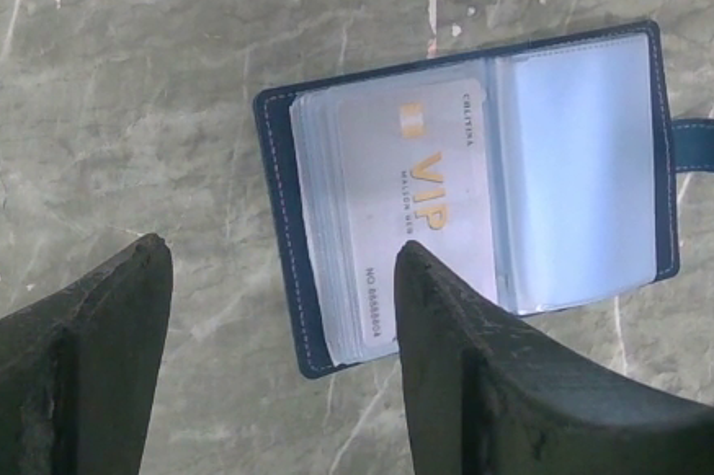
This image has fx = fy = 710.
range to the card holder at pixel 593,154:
0.26m.
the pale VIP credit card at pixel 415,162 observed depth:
0.24m.
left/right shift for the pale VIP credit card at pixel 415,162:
Right by 0.04m.
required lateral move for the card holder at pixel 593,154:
Right.
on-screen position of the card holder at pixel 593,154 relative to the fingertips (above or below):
Above.
